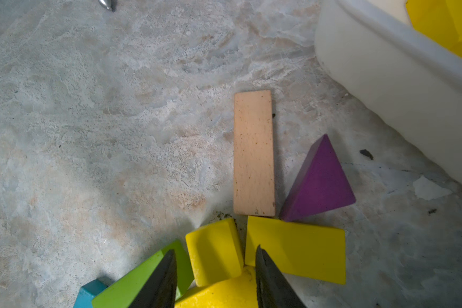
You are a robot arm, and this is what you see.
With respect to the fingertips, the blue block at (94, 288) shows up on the left side of the frame.
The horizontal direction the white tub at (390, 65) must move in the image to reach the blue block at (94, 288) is left.
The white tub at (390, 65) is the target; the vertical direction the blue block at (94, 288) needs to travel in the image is up.
